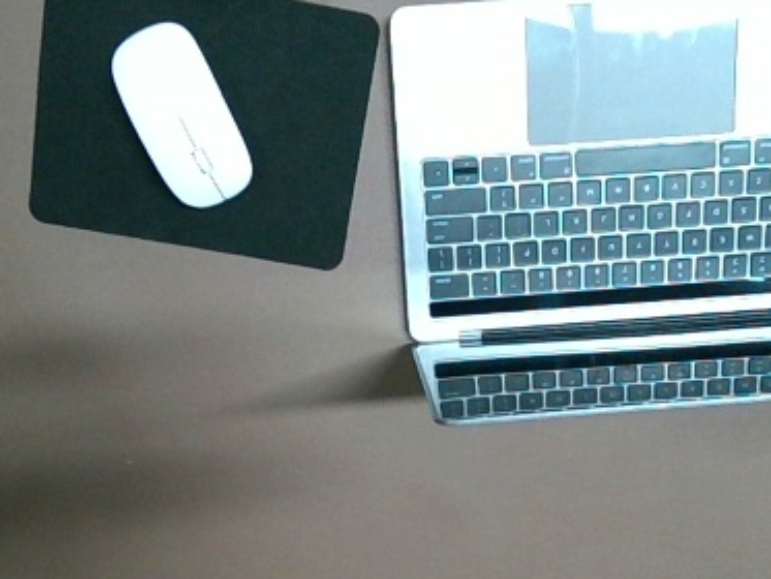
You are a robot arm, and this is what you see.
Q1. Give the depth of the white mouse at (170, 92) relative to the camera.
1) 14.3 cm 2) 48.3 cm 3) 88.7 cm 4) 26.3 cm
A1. 2

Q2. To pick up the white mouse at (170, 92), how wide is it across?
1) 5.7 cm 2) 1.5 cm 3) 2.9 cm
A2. 1

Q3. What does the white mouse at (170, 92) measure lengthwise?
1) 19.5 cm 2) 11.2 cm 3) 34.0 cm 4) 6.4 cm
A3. 2

